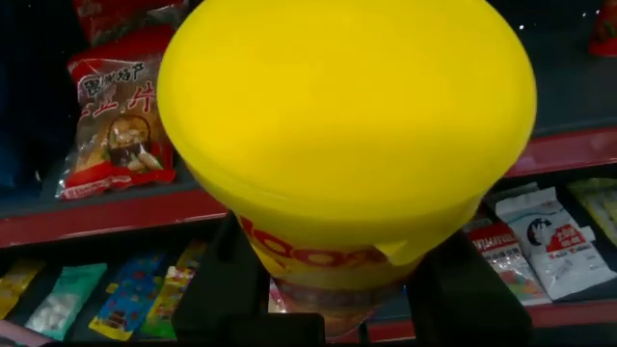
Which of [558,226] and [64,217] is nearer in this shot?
[64,217]

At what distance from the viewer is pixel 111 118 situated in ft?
1.416

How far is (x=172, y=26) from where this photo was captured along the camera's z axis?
50.3cm

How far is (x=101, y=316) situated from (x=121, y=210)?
20.80 inches

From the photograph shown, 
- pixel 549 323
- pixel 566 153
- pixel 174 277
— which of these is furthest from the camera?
pixel 174 277

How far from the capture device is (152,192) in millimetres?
395

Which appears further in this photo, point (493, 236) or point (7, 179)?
point (493, 236)

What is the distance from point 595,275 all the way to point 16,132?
1.067 metres

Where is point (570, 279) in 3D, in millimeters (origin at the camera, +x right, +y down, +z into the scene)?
(496, 191, 590)

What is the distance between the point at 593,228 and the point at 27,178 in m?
1.060

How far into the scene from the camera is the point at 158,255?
0.856 meters

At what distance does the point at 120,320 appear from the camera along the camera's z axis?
29.17 inches

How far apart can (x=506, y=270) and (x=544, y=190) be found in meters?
0.224

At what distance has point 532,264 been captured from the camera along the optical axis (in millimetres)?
617

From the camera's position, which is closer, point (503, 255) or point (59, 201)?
point (59, 201)

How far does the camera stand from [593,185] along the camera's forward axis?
724 millimetres

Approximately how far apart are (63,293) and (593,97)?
1.140 m

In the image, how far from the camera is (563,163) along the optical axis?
320 millimetres

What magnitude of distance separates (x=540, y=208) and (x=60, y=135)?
997 mm

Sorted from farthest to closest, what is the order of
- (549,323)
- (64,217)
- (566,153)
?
(549,323)
(64,217)
(566,153)

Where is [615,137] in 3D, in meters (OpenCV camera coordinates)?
(0.306, -0.042, 0.310)

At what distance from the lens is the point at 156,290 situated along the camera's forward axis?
0.774 metres

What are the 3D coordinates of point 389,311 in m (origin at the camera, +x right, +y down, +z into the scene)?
(0.162, 0.267, 0.624)
